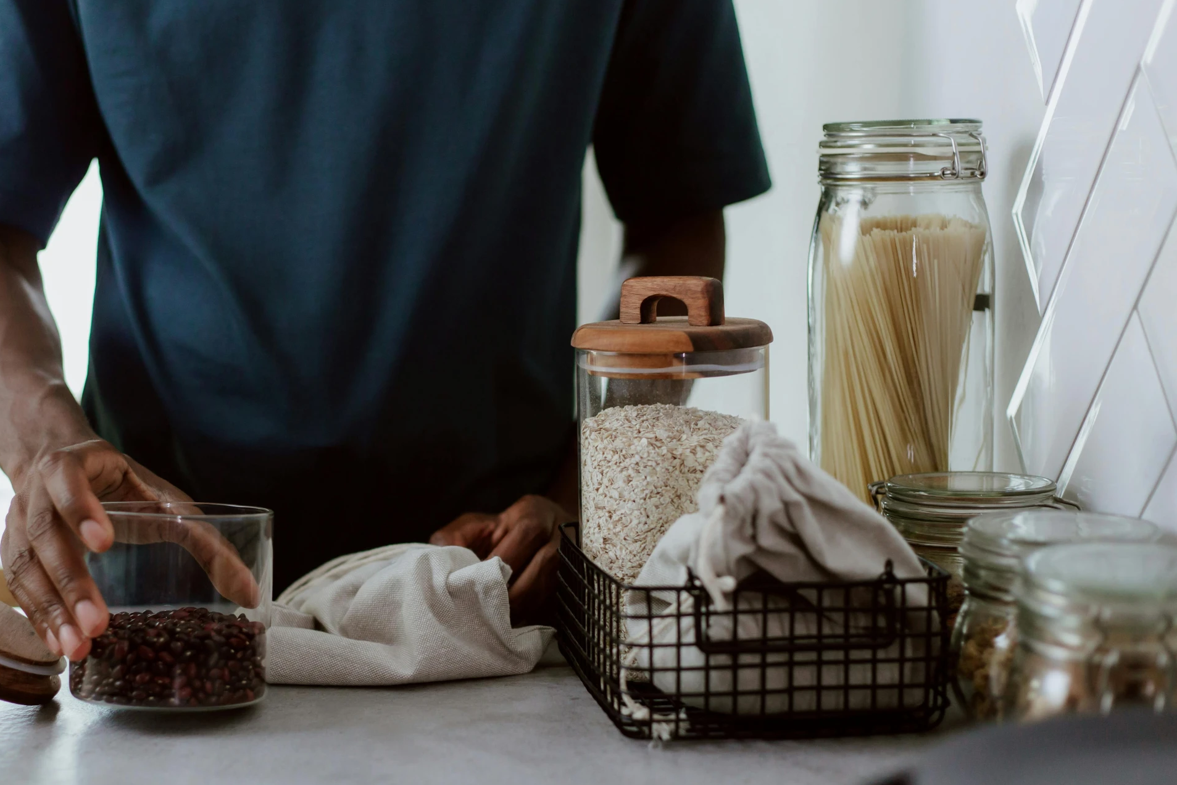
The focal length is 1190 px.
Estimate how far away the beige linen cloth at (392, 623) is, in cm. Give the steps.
Endpoints: (265, 650), (553, 628)
Physical size ≈ 17.0 cm
Size in the image = sqrt((553 - 265)^2 + (650 - 628)^2) = 289 px
Distance = focal length * physical size / size in the image = 1190 * 17.0 / 289 = 70.0 cm
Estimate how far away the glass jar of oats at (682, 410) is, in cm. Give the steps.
Endpoints: (624, 283), (635, 580)
Physical size ≈ 16.4 cm
Size in the image = sqrt((635 - 624)^2 + (580 - 283)^2) = 297 px
Distance = focal length * physical size / size in the image = 1190 * 16.4 / 297 = 65.7 cm
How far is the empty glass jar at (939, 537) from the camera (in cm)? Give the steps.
Endpoints: (869, 494), (1055, 494)
Physical size ≈ 10.2 cm
Size in the image = 1055 - 869 = 186 px
Distance = focal length * physical size / size in the image = 1190 * 10.2 / 186 = 65.3 cm
